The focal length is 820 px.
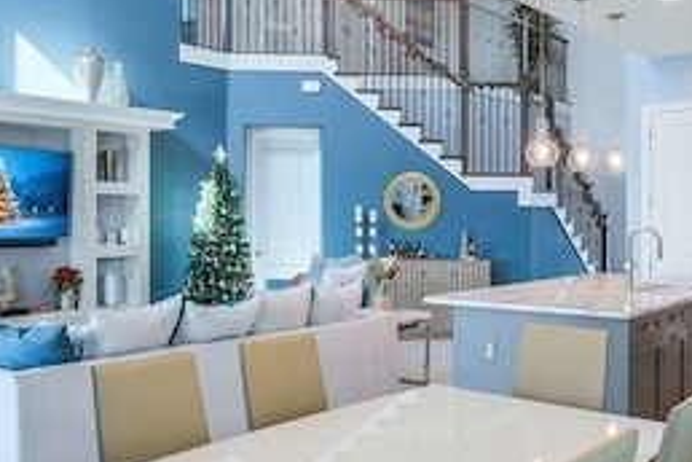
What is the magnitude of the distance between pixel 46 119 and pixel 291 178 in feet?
10.5

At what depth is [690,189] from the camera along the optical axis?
7693 millimetres

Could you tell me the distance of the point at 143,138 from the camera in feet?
26.7

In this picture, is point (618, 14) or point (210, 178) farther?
point (210, 178)

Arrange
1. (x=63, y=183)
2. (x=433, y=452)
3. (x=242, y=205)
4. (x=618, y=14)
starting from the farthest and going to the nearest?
(x=242, y=205)
(x=63, y=183)
(x=618, y=14)
(x=433, y=452)

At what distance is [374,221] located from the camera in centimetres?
917

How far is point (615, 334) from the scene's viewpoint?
163 inches

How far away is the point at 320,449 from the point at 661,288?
3.51 meters

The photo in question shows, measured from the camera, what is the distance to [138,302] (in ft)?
26.3

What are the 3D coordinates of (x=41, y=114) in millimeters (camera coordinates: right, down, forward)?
(-2622, -1008, 7127)

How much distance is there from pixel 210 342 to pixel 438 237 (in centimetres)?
494

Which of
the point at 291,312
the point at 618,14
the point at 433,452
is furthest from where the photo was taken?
the point at 618,14

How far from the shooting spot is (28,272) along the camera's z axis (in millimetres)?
7415

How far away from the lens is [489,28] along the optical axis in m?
10.3

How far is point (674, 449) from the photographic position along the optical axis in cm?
176

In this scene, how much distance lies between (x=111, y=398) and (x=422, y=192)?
6991 mm

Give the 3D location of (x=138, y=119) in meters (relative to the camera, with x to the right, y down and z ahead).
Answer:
(-1.99, -1.07, 7.89)

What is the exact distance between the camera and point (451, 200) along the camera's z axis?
9001 mm

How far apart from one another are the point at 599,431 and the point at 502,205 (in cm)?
643

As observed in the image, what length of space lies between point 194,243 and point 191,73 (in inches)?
76.6

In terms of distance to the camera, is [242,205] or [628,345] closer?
[628,345]

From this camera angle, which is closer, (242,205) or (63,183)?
(63,183)

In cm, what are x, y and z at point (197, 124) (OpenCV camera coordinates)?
(-162, -116, 897)
